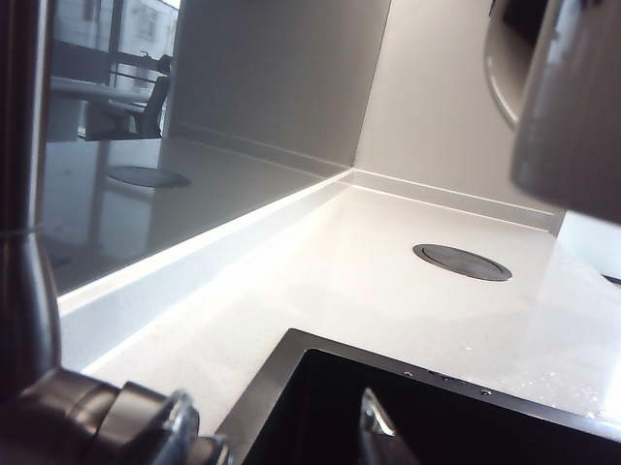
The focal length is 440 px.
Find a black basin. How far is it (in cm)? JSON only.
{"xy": [455, 426], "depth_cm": 36.4}
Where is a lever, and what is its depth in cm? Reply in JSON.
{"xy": [107, 416], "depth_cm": 14.6}
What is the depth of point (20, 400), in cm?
14.8
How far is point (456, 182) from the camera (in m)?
1.241
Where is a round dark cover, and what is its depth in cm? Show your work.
Pixel: (462, 263)
Opposite edges: (414, 247), (510, 277)
Size in the image = √((510 - 414)² + (277 - 247)²) = 101 px
Actual size ≈ 16.5 cm
Depth = focal length × actual size / size in the image = 440 × 16.5 / 101 = 71.9 cm
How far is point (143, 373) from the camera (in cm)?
31.7
